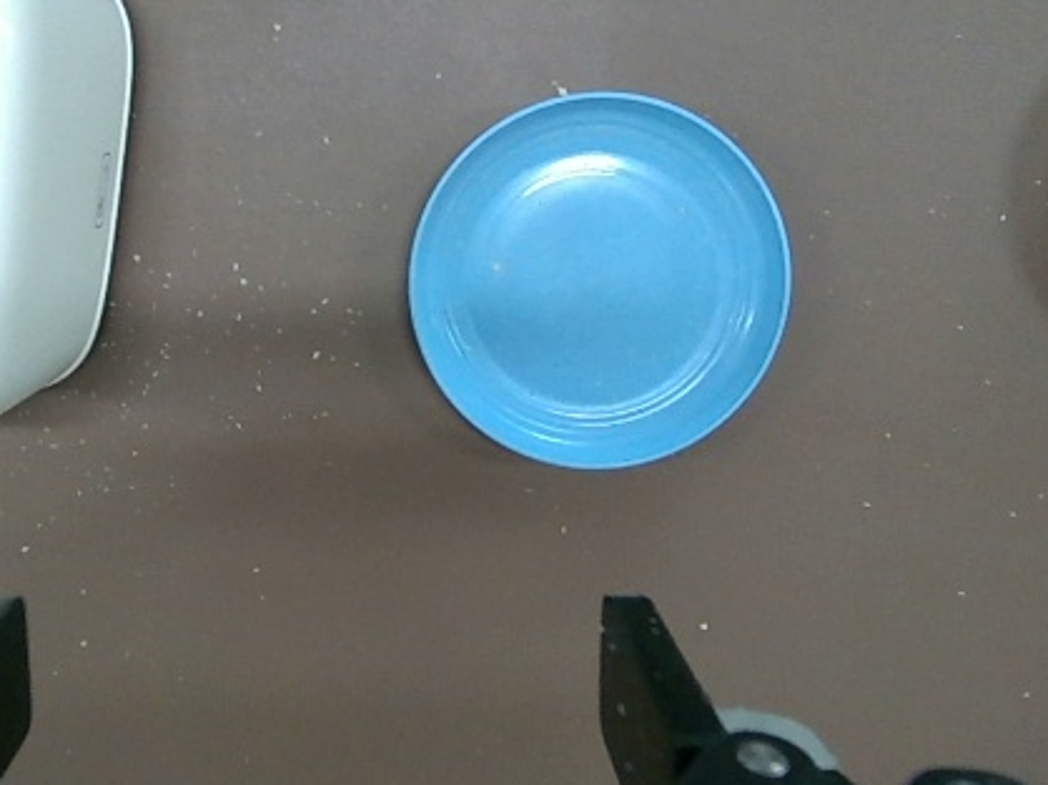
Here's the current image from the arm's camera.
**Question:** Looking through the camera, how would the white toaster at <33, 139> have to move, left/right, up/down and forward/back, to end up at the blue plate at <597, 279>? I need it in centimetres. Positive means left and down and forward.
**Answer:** (-25.4, 6.0, 14.2)

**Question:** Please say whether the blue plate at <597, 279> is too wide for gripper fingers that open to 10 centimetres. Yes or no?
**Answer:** Yes

